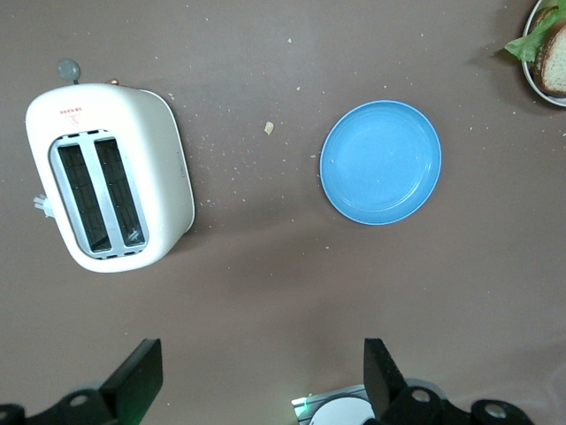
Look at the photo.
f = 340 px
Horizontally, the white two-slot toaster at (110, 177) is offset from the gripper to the left.
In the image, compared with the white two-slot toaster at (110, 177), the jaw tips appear lower.
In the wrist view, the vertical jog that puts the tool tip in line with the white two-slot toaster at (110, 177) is 8.7 cm up.
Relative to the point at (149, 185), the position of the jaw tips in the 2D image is lower.
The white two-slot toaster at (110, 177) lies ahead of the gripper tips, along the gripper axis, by 25.8 cm.
